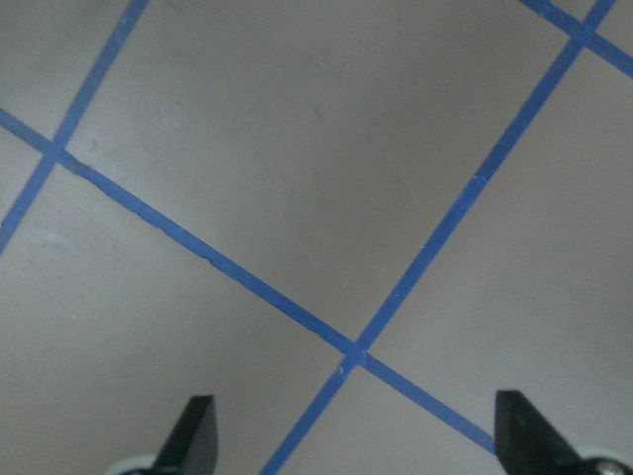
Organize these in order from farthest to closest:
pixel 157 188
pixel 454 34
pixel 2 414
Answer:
pixel 2 414 → pixel 157 188 → pixel 454 34

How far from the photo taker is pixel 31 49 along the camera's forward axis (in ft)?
0.958

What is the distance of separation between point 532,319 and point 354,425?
136 millimetres

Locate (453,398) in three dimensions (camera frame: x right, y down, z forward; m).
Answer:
(0.086, 0.108, 0.301)

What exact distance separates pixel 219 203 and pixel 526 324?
0.212 meters

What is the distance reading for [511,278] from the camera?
290 mm

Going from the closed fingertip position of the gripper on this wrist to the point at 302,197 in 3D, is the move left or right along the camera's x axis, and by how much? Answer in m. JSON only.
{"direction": "left", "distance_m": 0.024}

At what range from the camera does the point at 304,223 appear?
0.964ft

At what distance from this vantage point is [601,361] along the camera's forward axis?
0.961ft

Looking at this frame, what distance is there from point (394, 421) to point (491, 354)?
0.078 meters

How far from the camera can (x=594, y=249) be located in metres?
0.285

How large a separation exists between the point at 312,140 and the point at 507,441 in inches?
8.04

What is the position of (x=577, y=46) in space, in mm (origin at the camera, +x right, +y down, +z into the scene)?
(153, -113, 273)

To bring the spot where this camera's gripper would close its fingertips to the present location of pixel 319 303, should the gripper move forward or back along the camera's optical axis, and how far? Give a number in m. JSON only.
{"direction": "forward", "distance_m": 0.139}

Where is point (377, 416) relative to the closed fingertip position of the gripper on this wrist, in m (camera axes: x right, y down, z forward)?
(0.026, 0.061, 0.145)

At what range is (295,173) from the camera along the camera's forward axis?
0.291m

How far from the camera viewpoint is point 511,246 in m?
0.288

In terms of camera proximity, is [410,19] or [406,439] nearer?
[410,19]

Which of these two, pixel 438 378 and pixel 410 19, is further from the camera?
pixel 438 378

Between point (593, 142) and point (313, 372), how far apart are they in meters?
0.229

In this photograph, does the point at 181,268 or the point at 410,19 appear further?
the point at 181,268

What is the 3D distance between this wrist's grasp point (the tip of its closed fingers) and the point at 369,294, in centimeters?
14.0

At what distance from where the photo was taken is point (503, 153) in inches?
11.10

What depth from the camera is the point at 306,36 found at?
28.1cm

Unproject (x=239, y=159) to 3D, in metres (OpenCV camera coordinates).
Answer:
(-0.053, -0.048, 0.292)

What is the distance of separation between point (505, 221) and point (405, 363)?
0.368ft

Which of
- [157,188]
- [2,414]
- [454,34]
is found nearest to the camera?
[454,34]
